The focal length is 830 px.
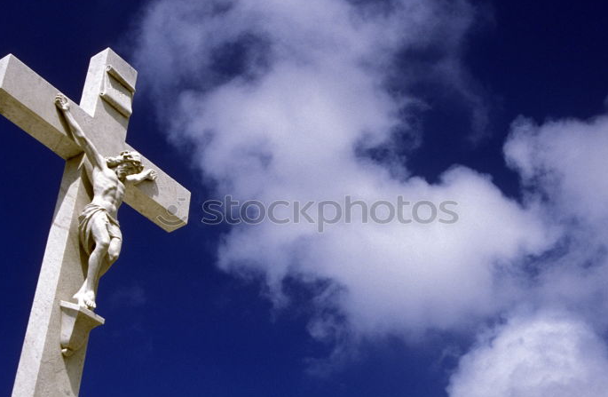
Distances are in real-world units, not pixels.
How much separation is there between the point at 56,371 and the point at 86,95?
10.5 ft

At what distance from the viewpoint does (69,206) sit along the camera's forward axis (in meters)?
7.52

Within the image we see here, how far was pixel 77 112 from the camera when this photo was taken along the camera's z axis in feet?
26.3

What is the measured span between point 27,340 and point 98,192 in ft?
5.27

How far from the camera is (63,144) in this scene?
7860 millimetres

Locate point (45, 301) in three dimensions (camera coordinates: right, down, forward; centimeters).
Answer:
(-214, 85, 686)

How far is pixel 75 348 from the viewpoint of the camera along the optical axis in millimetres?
6748

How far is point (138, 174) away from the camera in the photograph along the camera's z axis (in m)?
8.31

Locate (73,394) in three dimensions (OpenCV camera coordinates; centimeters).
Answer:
(-186, 157, 663)

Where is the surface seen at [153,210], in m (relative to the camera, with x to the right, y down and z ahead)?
(-1.58, 0.13, 8.70)

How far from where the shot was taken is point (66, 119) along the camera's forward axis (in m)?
7.81

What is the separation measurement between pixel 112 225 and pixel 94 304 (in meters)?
0.86

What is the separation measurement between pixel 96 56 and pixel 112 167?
1.58 meters

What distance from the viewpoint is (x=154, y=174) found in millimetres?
8677

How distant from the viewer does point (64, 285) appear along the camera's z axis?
697 centimetres

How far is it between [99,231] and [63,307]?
2.63 feet

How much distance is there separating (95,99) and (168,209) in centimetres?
136

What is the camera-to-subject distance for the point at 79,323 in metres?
6.77

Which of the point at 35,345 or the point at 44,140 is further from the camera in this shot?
the point at 44,140
